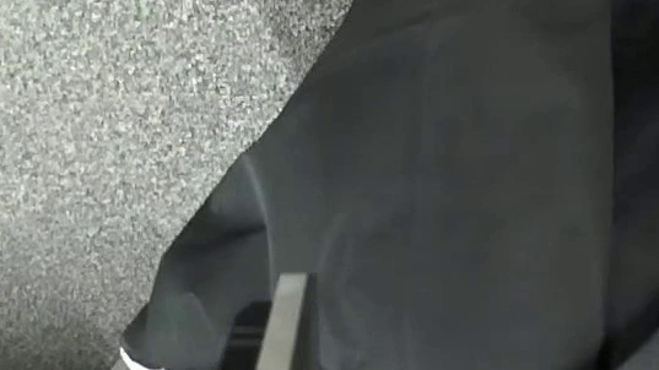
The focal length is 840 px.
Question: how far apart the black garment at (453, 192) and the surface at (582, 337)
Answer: About 0.07 m

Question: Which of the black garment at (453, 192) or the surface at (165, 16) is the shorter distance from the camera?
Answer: The black garment at (453, 192)

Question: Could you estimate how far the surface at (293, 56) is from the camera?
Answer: About 1.20 m

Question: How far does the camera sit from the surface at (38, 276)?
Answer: About 1.81 m

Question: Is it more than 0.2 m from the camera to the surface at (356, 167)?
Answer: Yes

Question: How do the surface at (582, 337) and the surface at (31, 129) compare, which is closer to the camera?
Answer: The surface at (582, 337)

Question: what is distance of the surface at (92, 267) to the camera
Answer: About 1.71 m

